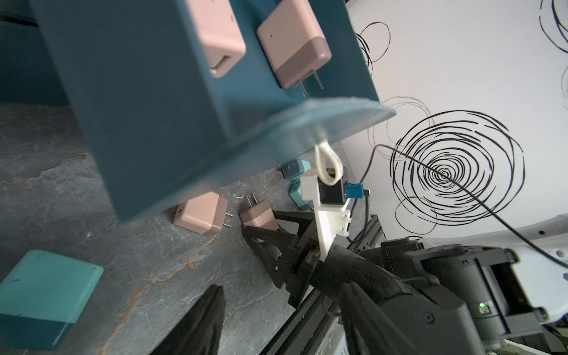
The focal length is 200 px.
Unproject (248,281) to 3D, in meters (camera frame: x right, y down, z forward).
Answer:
(-0.043, 0.121, 0.252)

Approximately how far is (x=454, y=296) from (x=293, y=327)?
0.208m

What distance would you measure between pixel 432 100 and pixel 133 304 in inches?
31.76

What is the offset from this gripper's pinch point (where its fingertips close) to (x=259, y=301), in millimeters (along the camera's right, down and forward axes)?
(-29, 95, 158)

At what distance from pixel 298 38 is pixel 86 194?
0.206 metres

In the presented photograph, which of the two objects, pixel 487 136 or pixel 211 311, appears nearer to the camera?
pixel 211 311

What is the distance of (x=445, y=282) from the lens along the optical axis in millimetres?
188

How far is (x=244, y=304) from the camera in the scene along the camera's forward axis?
0.237 m

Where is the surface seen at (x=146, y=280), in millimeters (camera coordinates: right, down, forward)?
(-120, 84, 176)

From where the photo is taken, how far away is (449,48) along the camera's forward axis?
577 mm

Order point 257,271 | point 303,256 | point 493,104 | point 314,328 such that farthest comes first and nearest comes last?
point 493,104 > point 314,328 > point 257,271 > point 303,256

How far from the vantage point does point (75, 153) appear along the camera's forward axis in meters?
0.169

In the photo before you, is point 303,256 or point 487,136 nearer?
point 303,256

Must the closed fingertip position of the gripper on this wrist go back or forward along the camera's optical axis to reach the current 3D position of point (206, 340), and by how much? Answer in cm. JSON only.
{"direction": "back", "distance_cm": 2.1}

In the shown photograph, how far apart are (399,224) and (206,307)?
2.549 ft

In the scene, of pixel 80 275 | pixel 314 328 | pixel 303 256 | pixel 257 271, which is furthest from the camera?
pixel 314 328

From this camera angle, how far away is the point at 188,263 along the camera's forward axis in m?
0.207

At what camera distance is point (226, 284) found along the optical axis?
0.229 m

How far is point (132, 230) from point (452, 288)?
0.981 ft

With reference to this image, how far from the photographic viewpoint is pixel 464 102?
1.868 feet

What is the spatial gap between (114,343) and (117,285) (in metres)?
0.038

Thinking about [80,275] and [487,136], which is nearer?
[80,275]

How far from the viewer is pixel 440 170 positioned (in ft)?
2.031

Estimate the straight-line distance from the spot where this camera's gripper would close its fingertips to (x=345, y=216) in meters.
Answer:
0.133

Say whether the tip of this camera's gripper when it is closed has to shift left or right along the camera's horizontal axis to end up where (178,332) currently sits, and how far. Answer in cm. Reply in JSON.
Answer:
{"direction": "left", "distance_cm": 3.4}

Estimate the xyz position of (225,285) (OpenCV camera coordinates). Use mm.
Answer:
(-65, 113, 228)

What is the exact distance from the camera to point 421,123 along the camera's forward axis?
0.633m
